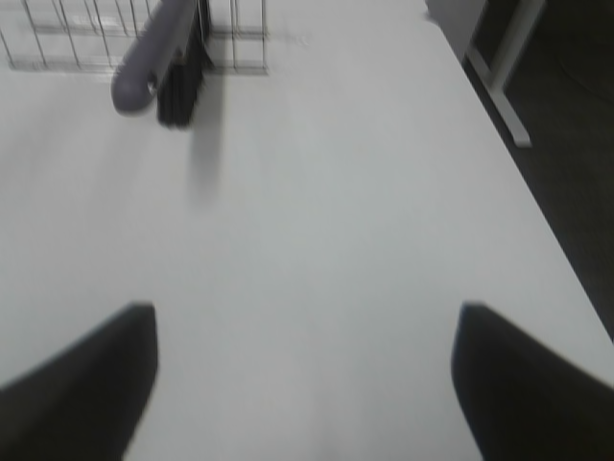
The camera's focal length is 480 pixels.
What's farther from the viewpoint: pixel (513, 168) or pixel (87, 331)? Pixel (513, 168).
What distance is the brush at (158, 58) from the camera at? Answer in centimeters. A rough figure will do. 37 centimeters.
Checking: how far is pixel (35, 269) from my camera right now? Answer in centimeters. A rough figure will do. 40 centimeters.
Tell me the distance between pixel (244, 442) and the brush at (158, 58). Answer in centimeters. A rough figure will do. 29 centimeters.
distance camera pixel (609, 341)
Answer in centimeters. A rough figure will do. 39 centimeters.
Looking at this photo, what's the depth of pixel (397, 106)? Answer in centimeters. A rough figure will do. 58 centimeters.
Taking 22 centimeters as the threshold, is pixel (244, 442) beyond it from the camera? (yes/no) Yes.
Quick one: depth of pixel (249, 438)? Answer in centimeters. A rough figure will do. 33 centimeters.
